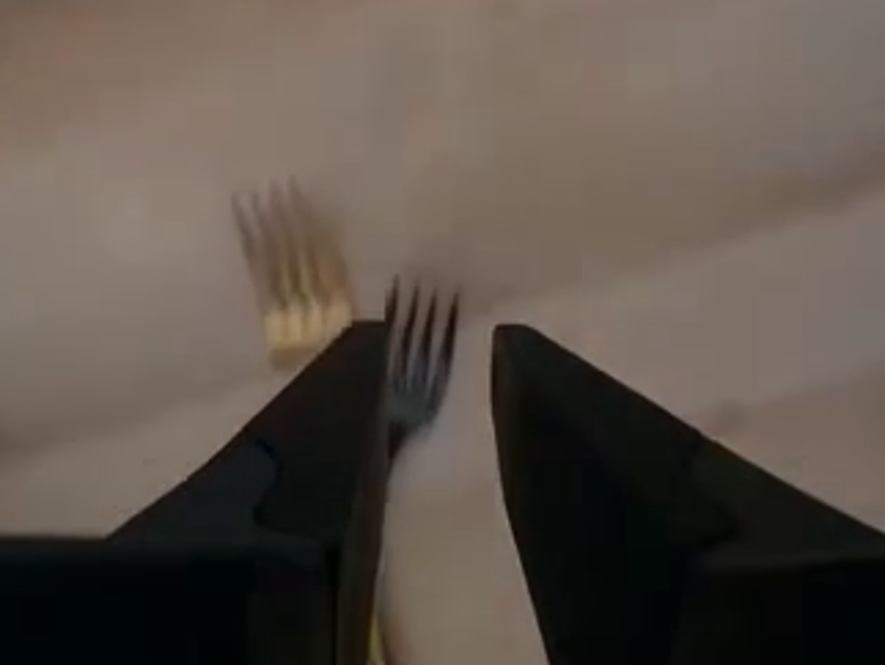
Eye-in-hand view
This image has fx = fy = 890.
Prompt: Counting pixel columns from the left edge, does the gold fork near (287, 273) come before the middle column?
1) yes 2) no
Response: 1) yes

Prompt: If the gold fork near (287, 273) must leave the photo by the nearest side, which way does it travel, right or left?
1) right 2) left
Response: 2) left

